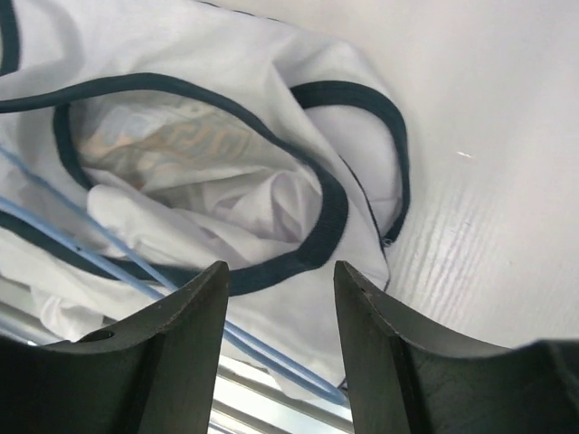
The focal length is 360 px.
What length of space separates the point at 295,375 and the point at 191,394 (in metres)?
0.131

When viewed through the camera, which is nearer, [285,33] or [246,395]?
[285,33]

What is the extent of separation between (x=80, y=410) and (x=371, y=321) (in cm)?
6.2

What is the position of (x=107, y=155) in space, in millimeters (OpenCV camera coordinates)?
(-133, -47, 257)

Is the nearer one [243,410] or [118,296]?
[118,296]

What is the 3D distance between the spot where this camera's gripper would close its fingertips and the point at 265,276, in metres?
0.054

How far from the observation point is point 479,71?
235 mm

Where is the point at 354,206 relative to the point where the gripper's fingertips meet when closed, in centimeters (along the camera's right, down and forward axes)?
(3.9, -2.8, 4.6)

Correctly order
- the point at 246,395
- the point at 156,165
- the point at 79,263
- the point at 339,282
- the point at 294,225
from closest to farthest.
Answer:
the point at 339,282
the point at 294,225
the point at 79,263
the point at 156,165
the point at 246,395

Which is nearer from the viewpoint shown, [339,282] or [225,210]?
[339,282]

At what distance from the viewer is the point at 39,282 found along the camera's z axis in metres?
0.244

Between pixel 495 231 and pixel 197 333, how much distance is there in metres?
0.221

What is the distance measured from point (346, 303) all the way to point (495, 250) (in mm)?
174

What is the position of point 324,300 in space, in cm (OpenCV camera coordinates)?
(1.9, 4.5, 19.6)

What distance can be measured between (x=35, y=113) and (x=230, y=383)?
25.1 cm

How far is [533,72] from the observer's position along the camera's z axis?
229 millimetres

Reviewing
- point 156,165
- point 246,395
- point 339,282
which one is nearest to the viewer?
point 339,282

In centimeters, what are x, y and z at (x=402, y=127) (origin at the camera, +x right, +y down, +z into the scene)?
(7.3, -6.0, 23.0)

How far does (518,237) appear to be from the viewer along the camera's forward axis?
238 mm

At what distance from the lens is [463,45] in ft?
0.774

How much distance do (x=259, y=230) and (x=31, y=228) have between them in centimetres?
15.0

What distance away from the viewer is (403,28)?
0.795ft

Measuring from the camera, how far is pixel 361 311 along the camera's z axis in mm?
97

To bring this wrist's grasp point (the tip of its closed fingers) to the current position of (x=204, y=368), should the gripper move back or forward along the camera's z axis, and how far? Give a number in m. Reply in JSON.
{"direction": "back", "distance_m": 0.048}

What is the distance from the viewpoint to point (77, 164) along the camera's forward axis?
0.246 meters

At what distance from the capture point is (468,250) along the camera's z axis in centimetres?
24.4

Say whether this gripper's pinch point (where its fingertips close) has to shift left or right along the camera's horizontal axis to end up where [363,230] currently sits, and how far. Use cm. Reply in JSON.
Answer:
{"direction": "right", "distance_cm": 4.4}
